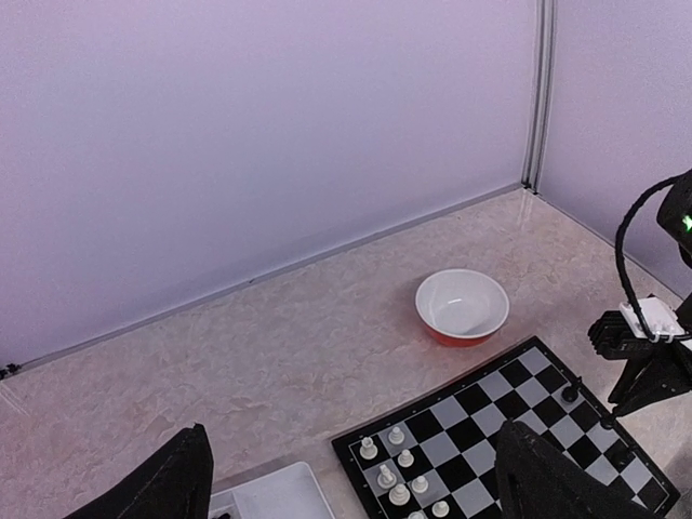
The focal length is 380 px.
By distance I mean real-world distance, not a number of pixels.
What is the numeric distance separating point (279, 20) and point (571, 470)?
1.739ft

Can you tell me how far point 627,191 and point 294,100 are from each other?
2.048 feet

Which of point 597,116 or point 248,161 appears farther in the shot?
point 597,116

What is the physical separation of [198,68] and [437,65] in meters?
0.374

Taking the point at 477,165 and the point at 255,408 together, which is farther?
the point at 477,165

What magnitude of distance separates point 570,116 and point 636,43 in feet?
0.731

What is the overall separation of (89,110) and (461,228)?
2.015 ft

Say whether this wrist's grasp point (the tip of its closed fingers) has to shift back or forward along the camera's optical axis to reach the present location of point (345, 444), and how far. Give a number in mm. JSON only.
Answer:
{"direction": "forward", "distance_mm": 269}

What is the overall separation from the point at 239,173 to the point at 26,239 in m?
0.341

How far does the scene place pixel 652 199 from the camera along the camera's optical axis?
537mm

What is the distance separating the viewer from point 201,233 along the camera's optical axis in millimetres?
548

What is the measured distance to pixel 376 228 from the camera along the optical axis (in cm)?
69.6

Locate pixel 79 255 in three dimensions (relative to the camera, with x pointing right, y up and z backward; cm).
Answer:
(-39.6, 0.7, -47.1)

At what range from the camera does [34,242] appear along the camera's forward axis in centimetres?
42.3

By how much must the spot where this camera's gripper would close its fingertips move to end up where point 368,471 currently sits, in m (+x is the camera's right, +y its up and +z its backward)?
(0.019, -0.157, -0.243)

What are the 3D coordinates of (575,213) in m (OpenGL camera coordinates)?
(0.501, 0.103, -0.732)

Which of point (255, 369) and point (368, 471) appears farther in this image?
point (255, 369)

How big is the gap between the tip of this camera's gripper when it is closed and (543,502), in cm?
5.2

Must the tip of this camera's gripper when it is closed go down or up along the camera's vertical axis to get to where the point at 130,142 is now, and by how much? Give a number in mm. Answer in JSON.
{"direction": "up", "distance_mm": 206}

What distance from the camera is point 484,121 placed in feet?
2.193

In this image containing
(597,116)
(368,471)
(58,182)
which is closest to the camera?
(368,471)

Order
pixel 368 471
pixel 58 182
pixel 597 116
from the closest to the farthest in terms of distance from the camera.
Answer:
pixel 368 471, pixel 58 182, pixel 597 116

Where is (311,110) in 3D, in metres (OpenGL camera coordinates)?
(-0.051, 0.216, -0.521)

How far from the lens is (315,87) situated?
503mm

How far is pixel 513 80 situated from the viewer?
2.109ft

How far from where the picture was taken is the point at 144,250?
1.702 feet

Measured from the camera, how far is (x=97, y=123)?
39.5 centimetres
